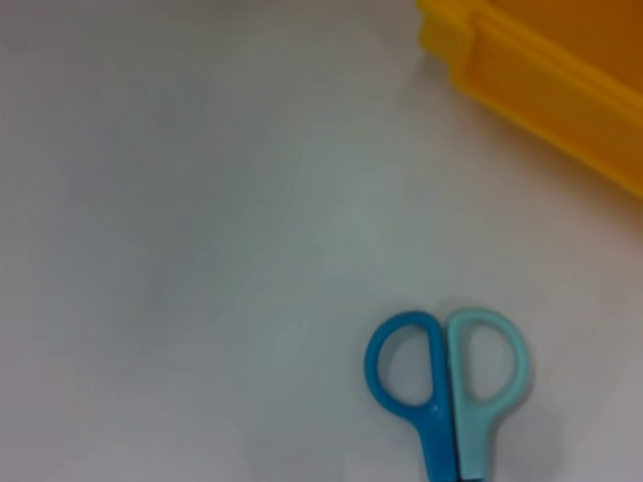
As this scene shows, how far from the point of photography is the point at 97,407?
0.663 feet

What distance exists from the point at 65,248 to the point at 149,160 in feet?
0.13

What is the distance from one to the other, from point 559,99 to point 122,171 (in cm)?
14.2

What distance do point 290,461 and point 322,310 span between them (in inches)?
1.96

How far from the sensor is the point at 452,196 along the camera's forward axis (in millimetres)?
210

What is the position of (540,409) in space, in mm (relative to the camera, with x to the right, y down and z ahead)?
(70, 55, 202)

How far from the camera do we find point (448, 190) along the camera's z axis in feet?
0.69

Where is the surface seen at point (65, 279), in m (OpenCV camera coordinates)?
(-0.089, 0.012, 0.207)

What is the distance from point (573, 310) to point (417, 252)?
0.06 metres

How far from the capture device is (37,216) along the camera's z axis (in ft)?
0.69

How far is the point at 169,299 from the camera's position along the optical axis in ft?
0.68

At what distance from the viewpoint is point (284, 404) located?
0.663 ft

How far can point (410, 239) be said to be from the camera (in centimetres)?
20.8

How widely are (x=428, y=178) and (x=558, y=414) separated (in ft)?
0.29

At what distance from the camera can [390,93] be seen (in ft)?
0.70

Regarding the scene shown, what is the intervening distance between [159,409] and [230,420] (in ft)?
0.08

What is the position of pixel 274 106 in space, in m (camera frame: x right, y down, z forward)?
(-0.019, -0.048, 0.214)

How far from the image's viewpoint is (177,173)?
21.1 cm
